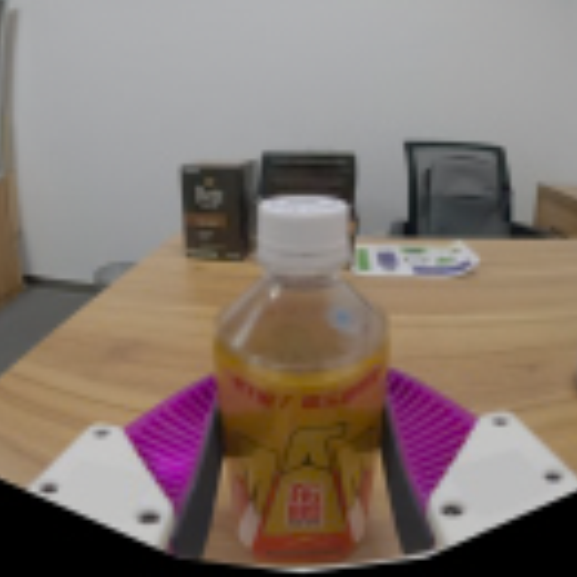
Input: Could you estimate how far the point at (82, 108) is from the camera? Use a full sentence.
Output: The estimated depth of the point at (82, 108) from the camera is 1.57 m.
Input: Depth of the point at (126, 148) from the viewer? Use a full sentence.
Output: The camera is separated from the point at (126, 148) by 1.64 m.
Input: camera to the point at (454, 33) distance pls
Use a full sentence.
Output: Looking through the camera, the point at (454, 33) is about 1.32 m away.
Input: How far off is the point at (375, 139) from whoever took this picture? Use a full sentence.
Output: The range from the camera to the point at (375, 139) is 1.56 m.
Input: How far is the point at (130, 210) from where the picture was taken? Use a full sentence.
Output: The point at (130, 210) has a depth from the camera of 1.77 m.
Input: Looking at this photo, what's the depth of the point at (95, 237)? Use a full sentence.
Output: The photo places the point at (95, 237) at a depth of 1.84 m.
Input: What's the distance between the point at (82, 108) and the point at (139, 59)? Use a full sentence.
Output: The distance separating the point at (82, 108) and the point at (139, 59) is roughly 0.40 m.
